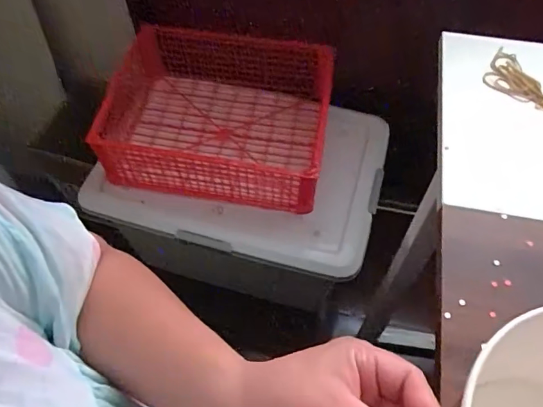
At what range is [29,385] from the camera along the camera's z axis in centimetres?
23.8

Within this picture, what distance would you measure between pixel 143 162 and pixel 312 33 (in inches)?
17.54

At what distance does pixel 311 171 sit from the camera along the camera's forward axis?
0.838 m

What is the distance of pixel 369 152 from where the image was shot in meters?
1.119

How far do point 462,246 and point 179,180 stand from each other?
648 millimetres

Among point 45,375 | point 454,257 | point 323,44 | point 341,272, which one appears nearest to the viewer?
point 45,375

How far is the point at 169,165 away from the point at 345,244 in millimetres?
389

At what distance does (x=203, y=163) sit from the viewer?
35.50 inches

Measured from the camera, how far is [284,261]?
2.901ft

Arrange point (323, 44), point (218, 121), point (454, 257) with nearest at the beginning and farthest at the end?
point (454, 257)
point (323, 44)
point (218, 121)

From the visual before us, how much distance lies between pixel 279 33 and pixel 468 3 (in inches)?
14.43

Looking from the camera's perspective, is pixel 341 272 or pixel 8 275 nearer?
pixel 8 275

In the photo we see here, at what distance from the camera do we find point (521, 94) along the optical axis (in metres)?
0.546

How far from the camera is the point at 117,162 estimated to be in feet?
3.036

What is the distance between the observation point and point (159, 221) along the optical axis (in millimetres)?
924

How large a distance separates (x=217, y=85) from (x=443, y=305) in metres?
0.852

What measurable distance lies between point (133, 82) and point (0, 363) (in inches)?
37.40

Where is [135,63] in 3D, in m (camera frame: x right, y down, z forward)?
(-0.328, -0.336, 1.085)

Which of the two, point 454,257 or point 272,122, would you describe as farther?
point 272,122

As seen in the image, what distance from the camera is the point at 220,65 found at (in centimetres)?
110.4

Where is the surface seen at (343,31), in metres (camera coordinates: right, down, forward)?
(0.147, -0.354, 0.926)

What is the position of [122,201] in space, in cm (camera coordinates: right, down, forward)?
(-31.1, -0.3, 93.9)

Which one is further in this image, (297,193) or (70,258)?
(297,193)
